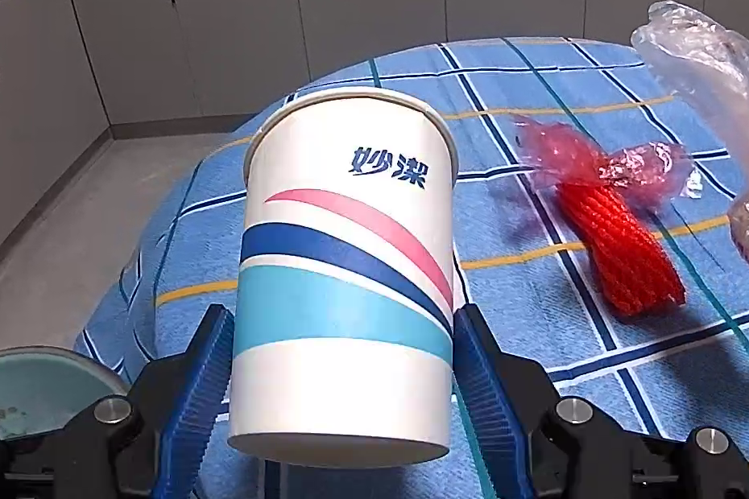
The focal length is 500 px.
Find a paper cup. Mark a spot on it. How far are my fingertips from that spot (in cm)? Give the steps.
Where the fingertips would meet: pixel (340, 322), depth ≈ 13.1 cm
Paper cup: pixel (341, 340), depth ≈ 9.6 cm
Forward = object depth − fingertip depth = 9.6 − 13.1 = -3.5 cm
Right of the fingertips ≈ 0.0 cm
Down from the fingertips ≈ -0.5 cm
Distance = √(forward² + right² + down²) = √((-3.5)² + 0.0² + (-0.5)²) = 3.5 cm
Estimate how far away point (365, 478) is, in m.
0.162
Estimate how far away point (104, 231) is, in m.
1.351
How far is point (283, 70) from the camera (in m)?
1.548
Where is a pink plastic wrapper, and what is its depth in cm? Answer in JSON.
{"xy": [651, 174], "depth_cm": 24.3}
